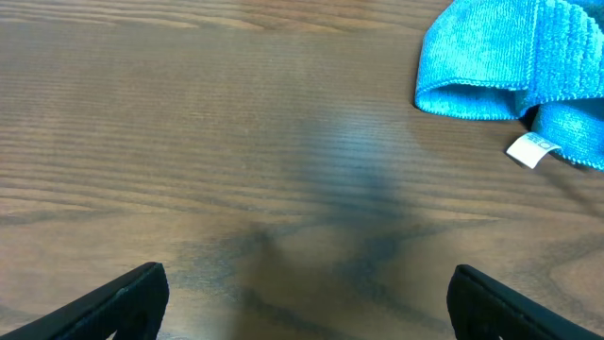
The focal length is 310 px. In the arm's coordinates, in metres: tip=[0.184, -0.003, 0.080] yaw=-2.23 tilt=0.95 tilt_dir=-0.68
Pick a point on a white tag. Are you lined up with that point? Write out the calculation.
White tag: at (531, 145)
Where the gripper would land if lowered vertically: (296, 304)
Error right in the image ~ 0.170 m
Error up in the image ~ 0.107 m
Image right, in the arm's axes = (cos(yaw), sin(yaw)) = (cos(-2.23), sin(-2.23)) = (-0.612, -0.790)
Image up, in the arm's axes = (-sin(yaw), cos(yaw)) = (0.790, -0.612)
Move = error right * image right + error up * image up = 0.170 * (-0.612, -0.790) + 0.107 * (0.790, -0.612) = (-0.020, -0.200) m
Target = tip + move = (0.184, -0.003) + (-0.020, -0.200) = (0.164, -0.203) m
Length of the move = sqrt((-0.020)**2 + (-0.200)**2) = 0.201 m
Lined up (within 0.02 m)? 0.201 >= 0.02, so no
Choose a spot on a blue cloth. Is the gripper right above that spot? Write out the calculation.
Blue cloth: at (511, 59)
Where the gripper would land if lowered vertically: (296, 304)
Error right in the image ~ 0.136 m
Error up in the image ~ 0.143 m
Image right, in the arm's axes = (cos(yaw), sin(yaw)) = (cos(-2.23), sin(-2.23)) = (-0.612, -0.790)
Image up, in the arm's axes = (-sin(yaw), cos(yaw)) = (0.790, -0.612)
Move = error right * image right + error up * image up = 0.136 * (-0.612, -0.790) + 0.143 * (0.790, -0.612) = (0.030, -0.195) m
Target = tip + move = (0.184, -0.003) + (0.030, -0.195) = (0.214, -0.198) m
Length of the move = sqrt(0.030**2 + (-0.195)**2) = 0.197 m
Lined up (within 0.02 m)? 0.197 >= 0.02, so no
